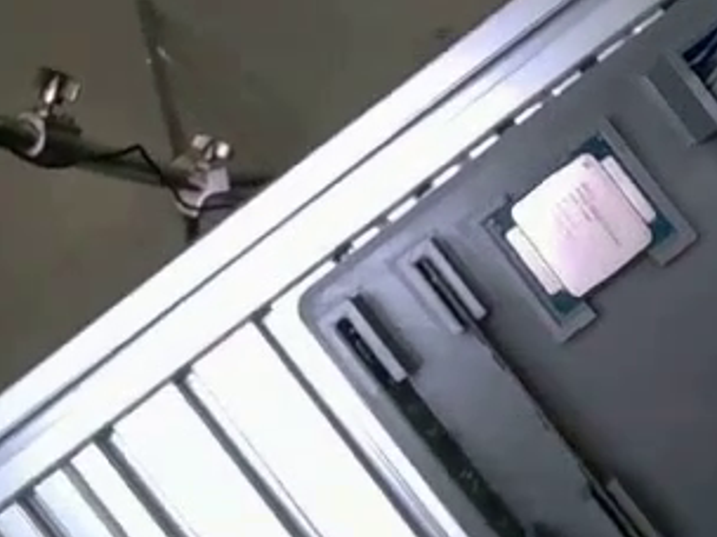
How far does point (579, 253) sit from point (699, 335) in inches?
2.24

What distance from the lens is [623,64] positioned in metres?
0.34

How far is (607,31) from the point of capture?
35.1 centimetres

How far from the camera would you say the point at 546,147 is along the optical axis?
0.34 metres

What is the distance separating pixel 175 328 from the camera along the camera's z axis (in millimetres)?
377

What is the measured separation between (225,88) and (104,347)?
2.935 ft

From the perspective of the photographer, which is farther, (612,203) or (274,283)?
(274,283)

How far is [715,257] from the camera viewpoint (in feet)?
1.09

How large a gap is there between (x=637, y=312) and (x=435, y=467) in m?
0.10

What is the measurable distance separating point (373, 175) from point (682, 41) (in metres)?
0.13

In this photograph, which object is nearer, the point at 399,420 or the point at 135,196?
the point at 399,420

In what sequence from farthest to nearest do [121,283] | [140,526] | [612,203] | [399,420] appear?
[121,283]
[140,526]
[399,420]
[612,203]

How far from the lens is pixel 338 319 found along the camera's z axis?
0.33 m

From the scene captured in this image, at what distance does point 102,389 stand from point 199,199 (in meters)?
0.49

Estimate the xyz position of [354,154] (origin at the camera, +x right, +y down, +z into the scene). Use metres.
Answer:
(0.000, -0.044, 0.366)

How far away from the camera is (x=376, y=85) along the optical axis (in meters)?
1.21

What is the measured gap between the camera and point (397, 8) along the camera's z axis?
3.959 feet

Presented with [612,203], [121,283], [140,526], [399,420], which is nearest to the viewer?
[612,203]

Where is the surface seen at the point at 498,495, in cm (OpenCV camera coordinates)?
(5.3, 8.6, 34.5)

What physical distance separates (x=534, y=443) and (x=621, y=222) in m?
0.09

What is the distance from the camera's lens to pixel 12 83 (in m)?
1.28

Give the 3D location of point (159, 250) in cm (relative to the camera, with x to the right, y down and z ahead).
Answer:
(-25.1, -2.1, 124.6)

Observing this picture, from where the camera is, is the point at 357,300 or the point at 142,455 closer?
the point at 357,300
